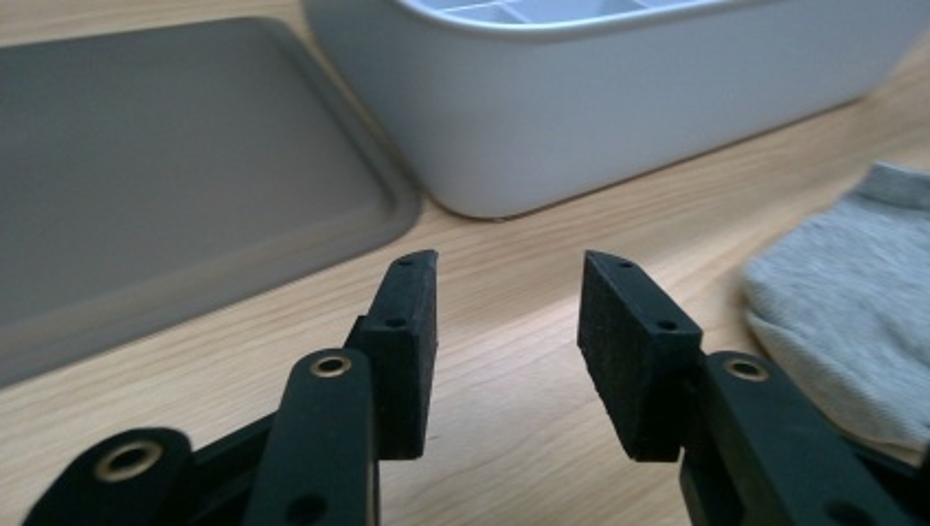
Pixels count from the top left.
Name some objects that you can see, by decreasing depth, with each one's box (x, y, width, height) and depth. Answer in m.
1. dark gray tray: [0, 20, 419, 366]; 0.192 m
2. gray cloth: [744, 164, 186, 290]; 0.173 m
3. gray plastic bin: [305, 0, 625, 217]; 0.152 m

